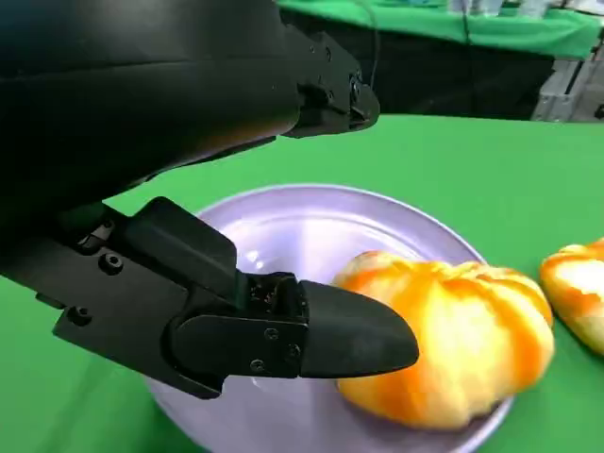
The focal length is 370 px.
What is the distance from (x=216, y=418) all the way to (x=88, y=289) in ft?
0.333

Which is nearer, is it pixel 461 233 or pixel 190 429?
pixel 190 429

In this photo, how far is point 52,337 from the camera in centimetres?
19.2

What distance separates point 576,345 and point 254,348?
195mm

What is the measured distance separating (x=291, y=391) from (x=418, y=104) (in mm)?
785

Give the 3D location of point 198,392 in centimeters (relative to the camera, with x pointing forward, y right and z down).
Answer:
(9.5, -2.8, 4.2)

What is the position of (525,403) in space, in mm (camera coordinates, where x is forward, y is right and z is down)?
(171, 102, 82)

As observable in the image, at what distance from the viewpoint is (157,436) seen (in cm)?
15.5

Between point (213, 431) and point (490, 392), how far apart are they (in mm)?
108

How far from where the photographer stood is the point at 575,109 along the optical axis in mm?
853

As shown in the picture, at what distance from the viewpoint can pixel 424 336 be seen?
136 mm

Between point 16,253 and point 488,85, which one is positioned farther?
point 488,85

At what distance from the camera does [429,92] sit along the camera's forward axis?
81.1 centimetres

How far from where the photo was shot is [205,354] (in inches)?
3.54

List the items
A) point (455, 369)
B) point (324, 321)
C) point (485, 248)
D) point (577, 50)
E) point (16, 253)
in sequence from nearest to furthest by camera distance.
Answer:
point (16, 253) < point (324, 321) < point (455, 369) < point (485, 248) < point (577, 50)

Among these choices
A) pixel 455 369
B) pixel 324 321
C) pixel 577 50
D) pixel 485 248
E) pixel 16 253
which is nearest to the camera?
pixel 16 253

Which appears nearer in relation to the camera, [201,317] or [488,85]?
[201,317]

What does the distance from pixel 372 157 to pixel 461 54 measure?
1.778 feet

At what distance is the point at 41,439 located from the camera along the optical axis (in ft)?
0.500

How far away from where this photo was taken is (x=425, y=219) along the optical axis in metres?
0.261

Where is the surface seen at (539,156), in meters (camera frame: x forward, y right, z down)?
(0.403, 0.254, -0.079)

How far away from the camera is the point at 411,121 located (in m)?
0.479

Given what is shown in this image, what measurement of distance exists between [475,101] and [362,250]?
726mm
